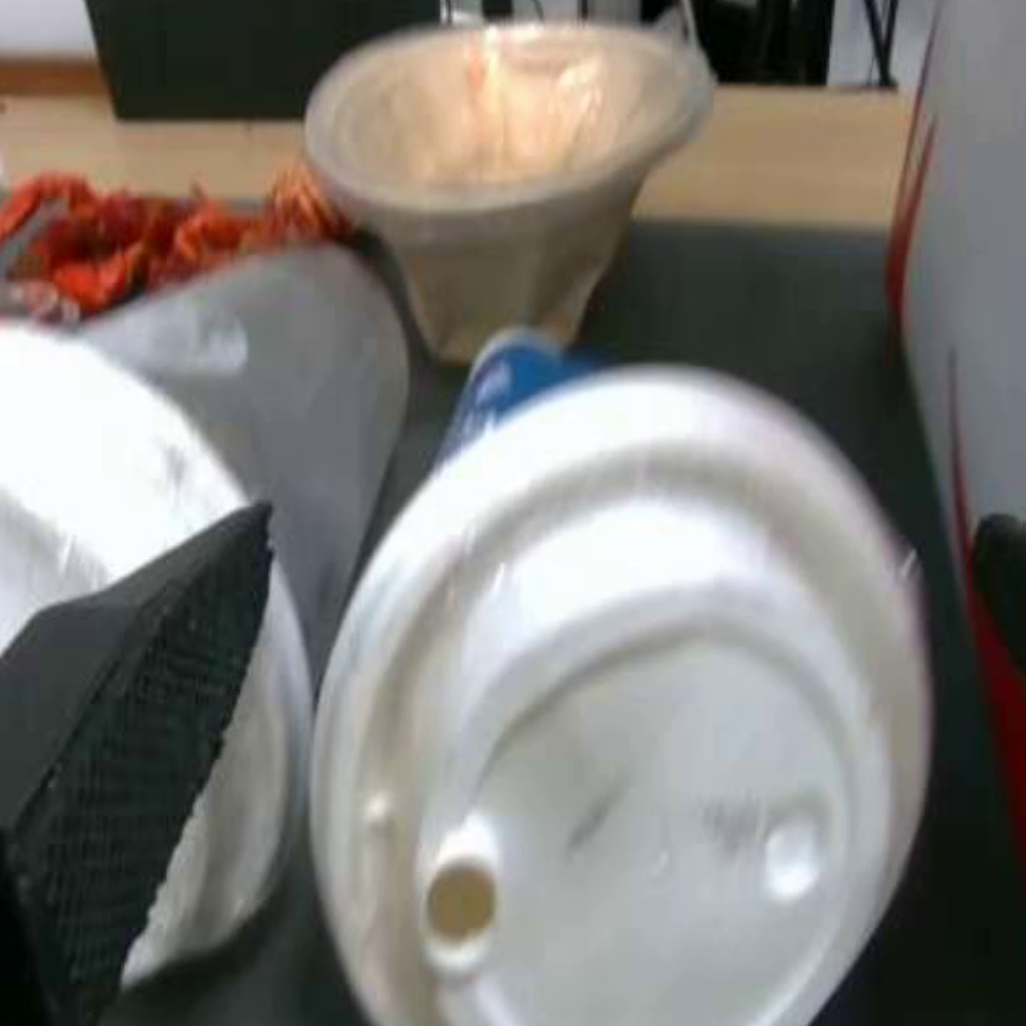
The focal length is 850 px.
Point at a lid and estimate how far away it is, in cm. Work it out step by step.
Location: (625, 721)
Edge pixels: (318, 721), (930, 721)
Apparent size = 930 - 318 = 612 px
Real size ≈ 9.0 cm
Distance from the camera = focal length * real size / apparent size = 850 * 9.0 / 612 = 12.5 cm
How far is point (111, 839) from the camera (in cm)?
8.1
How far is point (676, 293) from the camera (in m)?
0.371
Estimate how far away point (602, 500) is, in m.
0.114
